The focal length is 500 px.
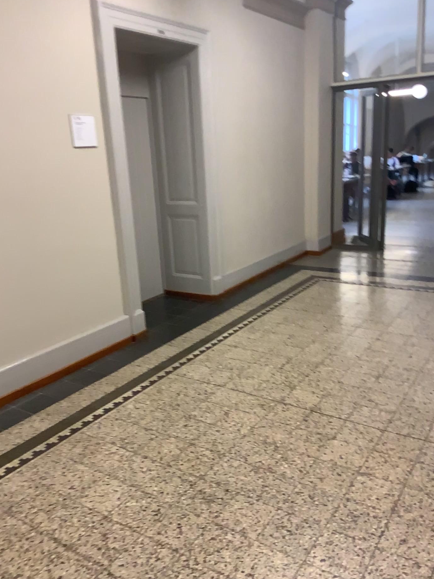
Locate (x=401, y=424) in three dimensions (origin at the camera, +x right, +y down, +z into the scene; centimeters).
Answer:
(97, 71, 267)

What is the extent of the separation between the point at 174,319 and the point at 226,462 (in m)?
2.14

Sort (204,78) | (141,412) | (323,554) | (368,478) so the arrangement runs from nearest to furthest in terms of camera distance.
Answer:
(323,554) < (368,478) < (141,412) < (204,78)

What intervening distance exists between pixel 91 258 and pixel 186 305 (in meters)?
1.37

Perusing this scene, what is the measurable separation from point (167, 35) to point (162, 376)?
2.75 m

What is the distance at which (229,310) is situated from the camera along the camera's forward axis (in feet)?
15.1

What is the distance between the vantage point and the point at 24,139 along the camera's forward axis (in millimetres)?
3106

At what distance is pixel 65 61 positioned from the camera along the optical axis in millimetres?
3298

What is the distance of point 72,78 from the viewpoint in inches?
132

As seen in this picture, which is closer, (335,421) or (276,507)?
(276,507)

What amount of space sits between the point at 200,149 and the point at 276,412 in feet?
9.07

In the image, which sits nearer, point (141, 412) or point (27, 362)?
point (141, 412)

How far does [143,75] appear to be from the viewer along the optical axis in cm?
471

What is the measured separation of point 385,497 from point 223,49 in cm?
427

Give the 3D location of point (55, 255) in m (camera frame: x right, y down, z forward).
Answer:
(-1.09, -0.23, 3.40)

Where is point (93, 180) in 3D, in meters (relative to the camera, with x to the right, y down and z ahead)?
(-0.89, -0.79, 3.63)

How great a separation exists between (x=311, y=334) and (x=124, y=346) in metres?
1.47

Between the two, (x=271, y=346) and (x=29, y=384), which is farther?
(x=271, y=346)

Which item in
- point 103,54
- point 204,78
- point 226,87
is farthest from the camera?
point 226,87

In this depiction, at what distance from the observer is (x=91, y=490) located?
89.7 inches

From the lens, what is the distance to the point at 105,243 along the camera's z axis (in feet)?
12.5

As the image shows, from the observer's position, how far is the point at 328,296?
15.9 feet

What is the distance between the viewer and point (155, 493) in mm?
2246
